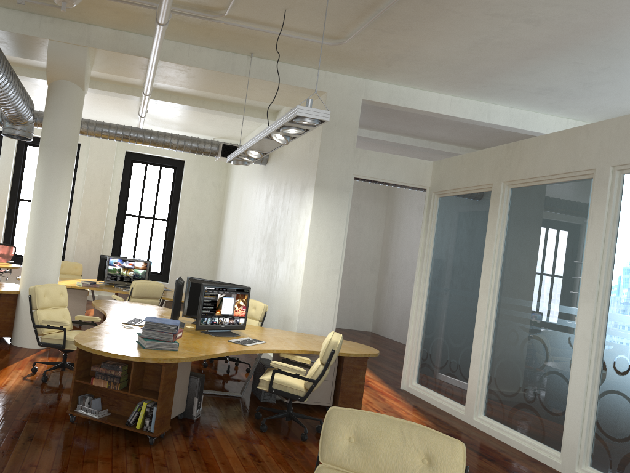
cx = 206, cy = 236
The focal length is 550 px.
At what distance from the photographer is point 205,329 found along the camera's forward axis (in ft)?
19.4

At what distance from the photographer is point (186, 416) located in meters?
5.33

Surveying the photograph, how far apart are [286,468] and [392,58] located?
527 centimetres

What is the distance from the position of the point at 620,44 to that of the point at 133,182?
57.7ft

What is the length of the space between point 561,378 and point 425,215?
3.19m

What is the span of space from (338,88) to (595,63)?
3054mm

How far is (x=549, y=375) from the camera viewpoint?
561 cm

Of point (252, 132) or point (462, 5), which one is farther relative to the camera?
point (252, 132)

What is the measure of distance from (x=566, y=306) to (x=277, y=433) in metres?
3.20

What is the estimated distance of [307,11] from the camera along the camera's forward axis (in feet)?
20.0

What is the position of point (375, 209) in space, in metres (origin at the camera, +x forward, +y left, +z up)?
(15.37, -4.78, 0.75)

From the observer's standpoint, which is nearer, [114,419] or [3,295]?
[114,419]

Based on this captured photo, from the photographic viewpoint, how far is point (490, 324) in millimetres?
6513

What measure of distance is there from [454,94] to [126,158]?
338 inches

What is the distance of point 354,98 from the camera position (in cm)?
793

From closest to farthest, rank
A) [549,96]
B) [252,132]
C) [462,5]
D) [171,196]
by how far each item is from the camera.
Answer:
[462,5] → [549,96] → [252,132] → [171,196]

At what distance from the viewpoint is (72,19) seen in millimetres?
7226

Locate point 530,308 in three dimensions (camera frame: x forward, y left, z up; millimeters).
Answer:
(5987, -3555, -793)

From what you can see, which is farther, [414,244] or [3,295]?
[414,244]

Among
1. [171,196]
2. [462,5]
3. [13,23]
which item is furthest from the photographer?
[171,196]

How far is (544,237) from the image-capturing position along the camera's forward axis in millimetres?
5927

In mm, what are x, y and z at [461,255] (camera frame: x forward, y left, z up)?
(7299, -3413, -259)

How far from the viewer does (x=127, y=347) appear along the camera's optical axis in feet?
15.3
